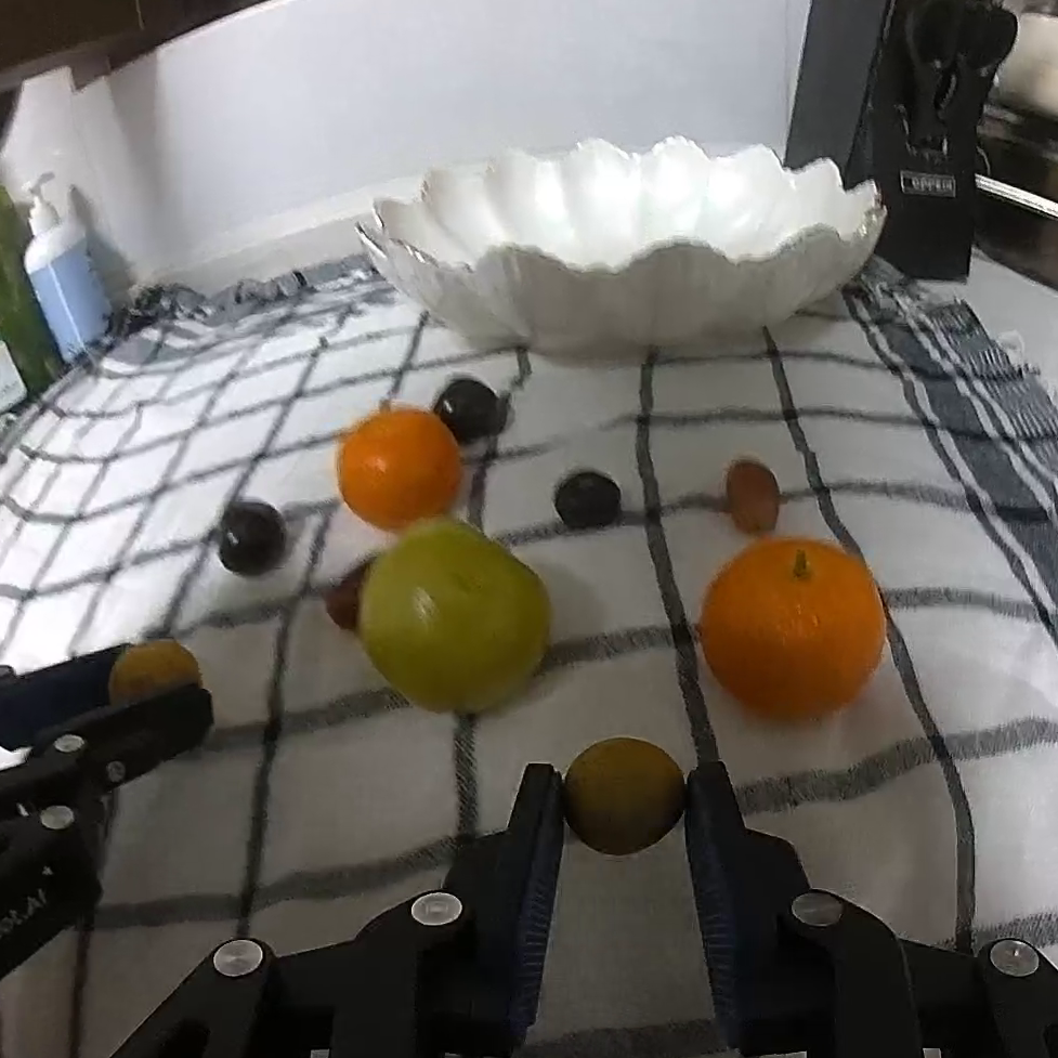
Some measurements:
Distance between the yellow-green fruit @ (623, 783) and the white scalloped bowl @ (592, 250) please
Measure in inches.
15.3 in.
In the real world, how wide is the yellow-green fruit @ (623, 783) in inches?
0.9 in.
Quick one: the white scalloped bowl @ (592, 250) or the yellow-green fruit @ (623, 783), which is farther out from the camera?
The white scalloped bowl.
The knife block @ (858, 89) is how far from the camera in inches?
11.6 in.
